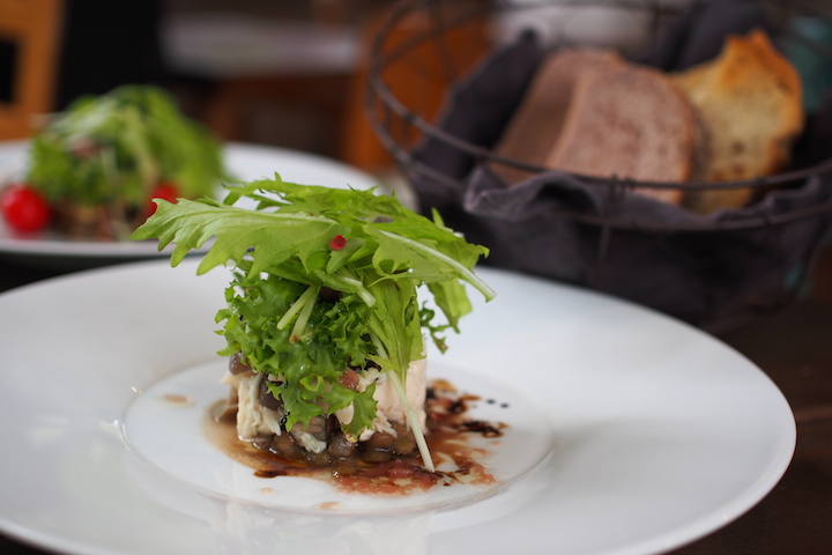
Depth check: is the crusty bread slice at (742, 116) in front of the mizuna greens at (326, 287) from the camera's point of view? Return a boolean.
false

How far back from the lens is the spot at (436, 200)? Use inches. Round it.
~21 inches

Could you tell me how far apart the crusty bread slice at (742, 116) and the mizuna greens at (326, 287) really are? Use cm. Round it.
~25 centimeters

